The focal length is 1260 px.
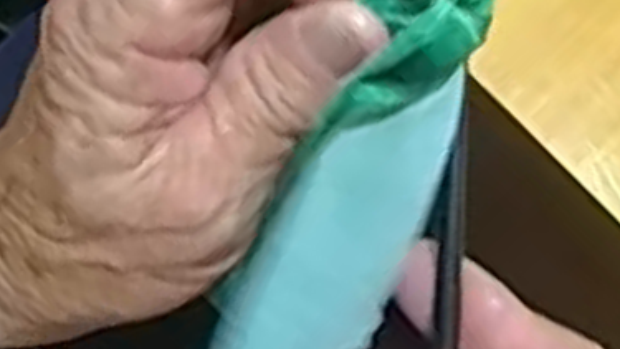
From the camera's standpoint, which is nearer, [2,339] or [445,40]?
[445,40]

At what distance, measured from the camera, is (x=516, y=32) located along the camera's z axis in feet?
1.310

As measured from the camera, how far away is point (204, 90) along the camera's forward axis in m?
0.275

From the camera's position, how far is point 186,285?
280mm

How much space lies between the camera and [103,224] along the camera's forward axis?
10.50 inches

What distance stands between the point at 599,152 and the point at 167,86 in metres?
0.173

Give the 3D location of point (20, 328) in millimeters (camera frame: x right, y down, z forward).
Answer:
(-68, 36, 295)

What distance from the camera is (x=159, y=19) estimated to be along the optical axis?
0.256m

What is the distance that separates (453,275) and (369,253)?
0.021 metres

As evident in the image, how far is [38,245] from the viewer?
0.903 ft

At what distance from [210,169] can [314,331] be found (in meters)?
0.042

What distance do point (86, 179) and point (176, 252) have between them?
25 mm

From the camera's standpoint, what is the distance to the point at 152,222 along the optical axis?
0.267 meters

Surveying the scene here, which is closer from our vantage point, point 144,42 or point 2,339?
point 144,42

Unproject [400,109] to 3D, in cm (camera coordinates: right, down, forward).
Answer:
(1.9, -1.3, 26.1)

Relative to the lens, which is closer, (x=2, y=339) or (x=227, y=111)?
(x=227, y=111)

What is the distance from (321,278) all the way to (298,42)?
0.051 m

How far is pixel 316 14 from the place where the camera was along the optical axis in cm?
26.8

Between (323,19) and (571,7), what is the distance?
160 millimetres

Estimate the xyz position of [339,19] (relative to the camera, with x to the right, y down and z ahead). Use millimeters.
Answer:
(6, -33, 265)

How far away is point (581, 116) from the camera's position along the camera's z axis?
39.6 cm
